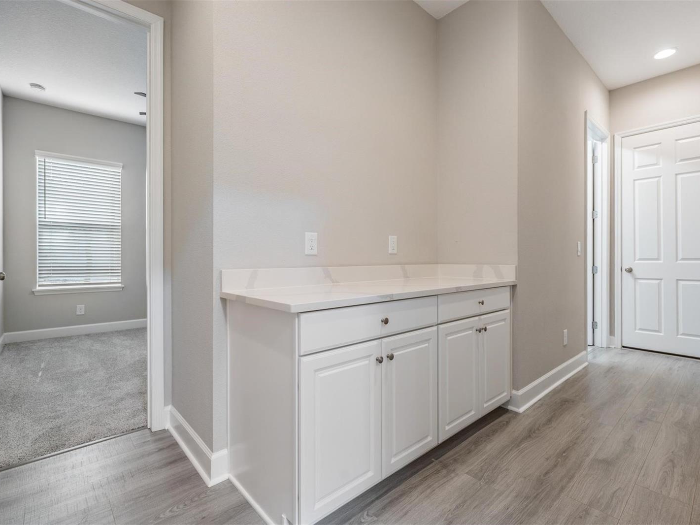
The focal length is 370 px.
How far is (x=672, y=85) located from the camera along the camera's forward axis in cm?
355

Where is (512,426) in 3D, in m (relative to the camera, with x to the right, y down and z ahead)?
(0.95, 0.96, 2.13)

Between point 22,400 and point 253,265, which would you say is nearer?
point 253,265

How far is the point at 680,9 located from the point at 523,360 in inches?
110

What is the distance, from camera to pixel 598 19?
9.07ft

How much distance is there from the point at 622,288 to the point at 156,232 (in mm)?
4370

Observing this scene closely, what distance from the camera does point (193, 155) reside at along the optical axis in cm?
182

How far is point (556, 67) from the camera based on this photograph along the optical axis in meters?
2.82

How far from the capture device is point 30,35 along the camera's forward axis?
9.93 ft

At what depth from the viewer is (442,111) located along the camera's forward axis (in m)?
2.73

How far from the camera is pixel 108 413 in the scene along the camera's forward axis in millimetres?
2332

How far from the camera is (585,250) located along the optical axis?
11.0ft

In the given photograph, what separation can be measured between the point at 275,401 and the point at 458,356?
991 millimetres

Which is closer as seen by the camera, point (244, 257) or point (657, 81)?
point (244, 257)

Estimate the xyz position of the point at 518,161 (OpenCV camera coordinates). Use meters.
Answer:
(1.07, -0.64, 2.32)

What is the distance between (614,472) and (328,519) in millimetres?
1321

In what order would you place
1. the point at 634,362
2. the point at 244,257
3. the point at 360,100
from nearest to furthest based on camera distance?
the point at 244,257
the point at 360,100
the point at 634,362

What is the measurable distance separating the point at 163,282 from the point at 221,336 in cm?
71

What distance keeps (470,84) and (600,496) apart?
245 cm

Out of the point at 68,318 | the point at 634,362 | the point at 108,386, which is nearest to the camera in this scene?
the point at 108,386

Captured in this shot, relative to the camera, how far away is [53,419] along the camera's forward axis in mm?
2246

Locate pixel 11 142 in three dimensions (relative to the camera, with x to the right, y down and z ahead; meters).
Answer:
(-3.80, -1.35, 4.19)

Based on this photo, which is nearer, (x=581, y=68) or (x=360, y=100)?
(x=360, y=100)
